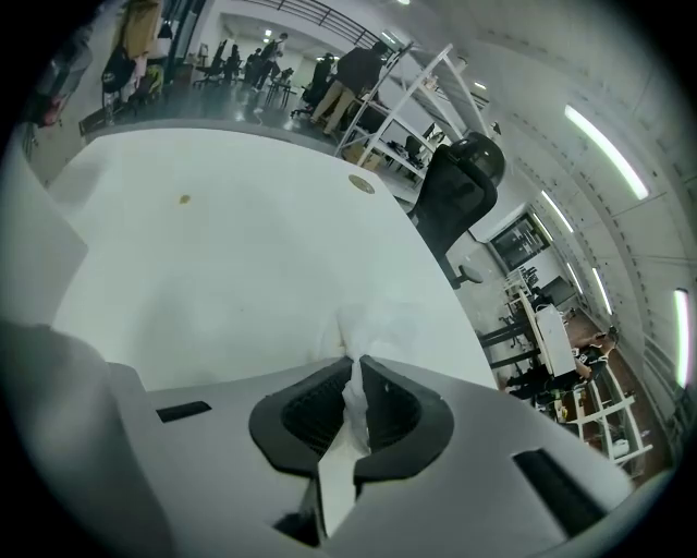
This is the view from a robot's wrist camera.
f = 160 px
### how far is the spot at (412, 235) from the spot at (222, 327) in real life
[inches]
11.1

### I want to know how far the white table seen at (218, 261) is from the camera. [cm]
9.6

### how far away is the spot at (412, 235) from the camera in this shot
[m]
0.275

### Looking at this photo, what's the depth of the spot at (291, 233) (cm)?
14.3

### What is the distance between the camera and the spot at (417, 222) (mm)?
825

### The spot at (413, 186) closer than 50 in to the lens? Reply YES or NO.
NO.

